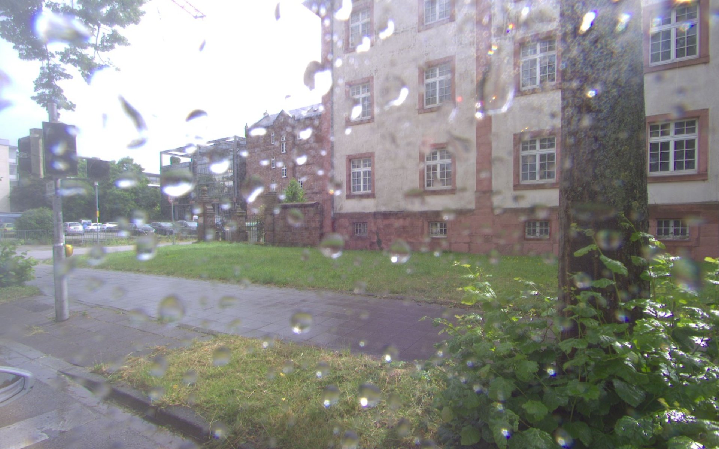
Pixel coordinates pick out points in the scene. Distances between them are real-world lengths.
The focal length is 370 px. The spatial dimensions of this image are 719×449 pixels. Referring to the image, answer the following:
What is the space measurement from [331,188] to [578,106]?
53.7 ft

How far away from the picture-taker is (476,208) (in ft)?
47.0

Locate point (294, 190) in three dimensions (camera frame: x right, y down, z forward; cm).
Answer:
(-889, -538, 5030)

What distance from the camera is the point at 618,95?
74.0 inches

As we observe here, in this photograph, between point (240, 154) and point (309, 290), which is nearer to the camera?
point (309, 290)

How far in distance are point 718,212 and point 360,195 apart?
12271 millimetres

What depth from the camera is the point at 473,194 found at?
14.4m

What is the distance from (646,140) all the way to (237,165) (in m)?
72.0

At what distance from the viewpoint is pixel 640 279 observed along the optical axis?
1713mm

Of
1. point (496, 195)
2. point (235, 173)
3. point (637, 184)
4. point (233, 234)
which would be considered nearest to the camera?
point (637, 184)

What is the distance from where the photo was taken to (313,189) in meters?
58.1

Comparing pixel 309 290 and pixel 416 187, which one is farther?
pixel 416 187

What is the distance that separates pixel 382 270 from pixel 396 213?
7386 millimetres

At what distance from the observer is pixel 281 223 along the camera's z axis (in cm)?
1962

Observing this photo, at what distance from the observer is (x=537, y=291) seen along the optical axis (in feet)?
20.5

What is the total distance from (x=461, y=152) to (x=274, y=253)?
826 cm

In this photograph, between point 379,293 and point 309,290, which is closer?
point 379,293

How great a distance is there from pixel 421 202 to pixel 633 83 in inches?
541

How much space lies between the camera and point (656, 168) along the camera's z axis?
189 centimetres

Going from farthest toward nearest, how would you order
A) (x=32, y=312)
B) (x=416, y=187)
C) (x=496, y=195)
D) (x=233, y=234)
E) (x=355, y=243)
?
(x=233, y=234) > (x=355, y=243) > (x=416, y=187) > (x=496, y=195) > (x=32, y=312)

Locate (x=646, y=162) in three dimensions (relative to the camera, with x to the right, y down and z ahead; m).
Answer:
(1.45, -0.33, 1.85)

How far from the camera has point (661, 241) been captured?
1.80 m

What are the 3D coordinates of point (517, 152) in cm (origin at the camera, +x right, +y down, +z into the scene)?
(581, -278, 1354)
